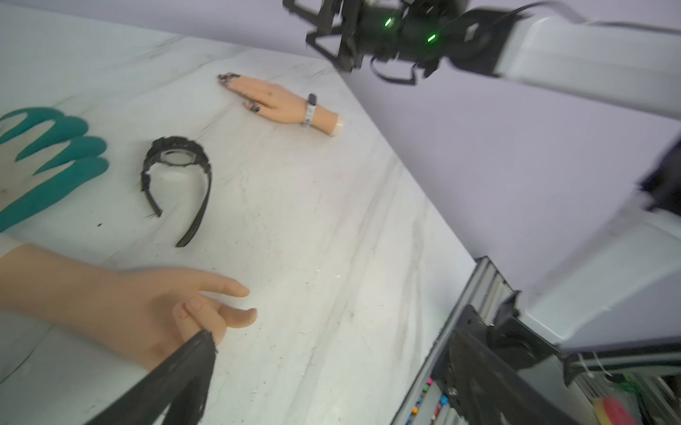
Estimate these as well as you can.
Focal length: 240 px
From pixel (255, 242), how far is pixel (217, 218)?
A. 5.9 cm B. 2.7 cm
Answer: A
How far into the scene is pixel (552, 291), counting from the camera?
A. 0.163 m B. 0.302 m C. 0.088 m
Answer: B
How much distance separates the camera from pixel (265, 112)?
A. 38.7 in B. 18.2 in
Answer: B
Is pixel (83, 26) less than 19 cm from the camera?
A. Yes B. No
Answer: B
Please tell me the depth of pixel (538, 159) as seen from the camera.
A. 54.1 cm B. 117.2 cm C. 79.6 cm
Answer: A
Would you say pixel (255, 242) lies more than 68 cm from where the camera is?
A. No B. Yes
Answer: A
